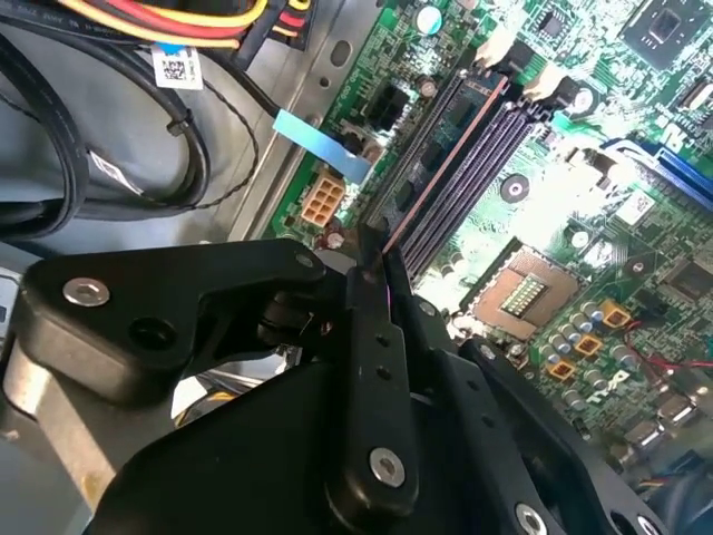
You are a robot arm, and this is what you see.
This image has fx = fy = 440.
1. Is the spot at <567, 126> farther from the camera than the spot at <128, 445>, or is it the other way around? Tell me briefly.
The spot at <567, 126>, I'd say.
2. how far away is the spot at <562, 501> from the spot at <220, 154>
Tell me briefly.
I'd say 15.9cm.
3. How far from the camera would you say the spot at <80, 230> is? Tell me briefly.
I'd estimate 18.9cm.
